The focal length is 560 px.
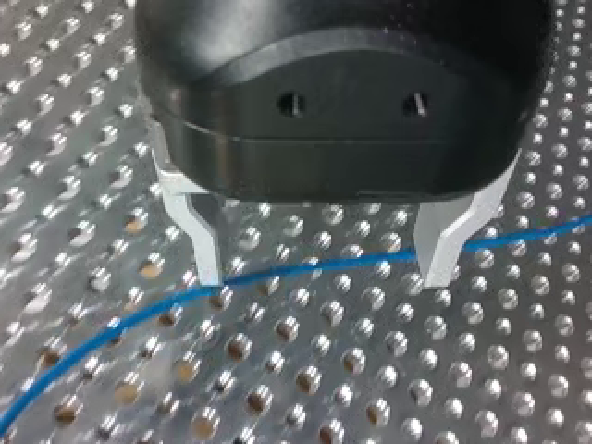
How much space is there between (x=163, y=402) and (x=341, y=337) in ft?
0.23

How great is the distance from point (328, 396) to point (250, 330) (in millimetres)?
37

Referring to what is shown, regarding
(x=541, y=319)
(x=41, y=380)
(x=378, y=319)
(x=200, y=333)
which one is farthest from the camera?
(x=541, y=319)

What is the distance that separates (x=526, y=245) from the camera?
0.862ft

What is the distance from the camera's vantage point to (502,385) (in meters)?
0.22

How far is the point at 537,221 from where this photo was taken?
0.889ft

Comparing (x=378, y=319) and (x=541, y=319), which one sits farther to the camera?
(x=541, y=319)

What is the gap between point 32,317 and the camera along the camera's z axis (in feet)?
0.61

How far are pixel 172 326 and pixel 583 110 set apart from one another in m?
0.26

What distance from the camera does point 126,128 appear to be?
23.3 centimetres

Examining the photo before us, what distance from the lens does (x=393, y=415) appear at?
8.09 inches

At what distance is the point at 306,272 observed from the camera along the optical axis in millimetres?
224

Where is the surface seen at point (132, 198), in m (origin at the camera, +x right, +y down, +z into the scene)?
(-0.064, -0.009, 0.218)

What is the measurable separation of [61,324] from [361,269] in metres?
0.12

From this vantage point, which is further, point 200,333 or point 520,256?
point 520,256

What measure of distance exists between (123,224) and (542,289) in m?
0.18

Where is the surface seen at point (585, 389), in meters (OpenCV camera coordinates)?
(0.120, 0.069, 0.234)

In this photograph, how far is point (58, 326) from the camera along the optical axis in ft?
0.61

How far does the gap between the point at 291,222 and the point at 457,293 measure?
0.08 meters

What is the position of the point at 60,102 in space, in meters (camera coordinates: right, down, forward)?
(-0.096, -0.049, 0.230)

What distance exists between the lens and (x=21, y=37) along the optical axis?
239 millimetres

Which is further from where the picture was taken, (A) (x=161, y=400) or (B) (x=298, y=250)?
(B) (x=298, y=250)

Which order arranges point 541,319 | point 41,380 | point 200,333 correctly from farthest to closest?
point 541,319 > point 200,333 > point 41,380
